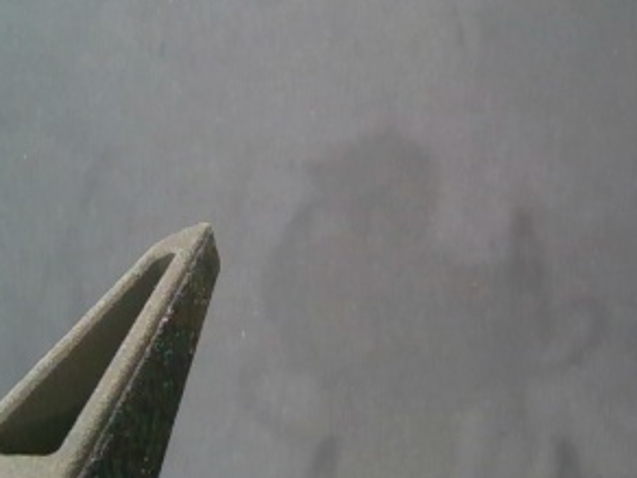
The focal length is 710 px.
Out of pixel [175, 378] and pixel [485, 212], closest to the camera is pixel [175, 378].
The range from the camera to pixel [127, 446] is 9 centimeters.
Relative to the camera, pixel [243, 337] sits at a depth of 34 centimeters.
The depth of pixel [275, 252] is 35 centimeters.
From the lens, pixel [271, 376] is about 33 centimeters away.
As the crow flies, pixel [134, 249] to pixel [271, 376] is 9 centimeters.
The camera sees pixel [134, 249] at a depth of 36 centimeters.
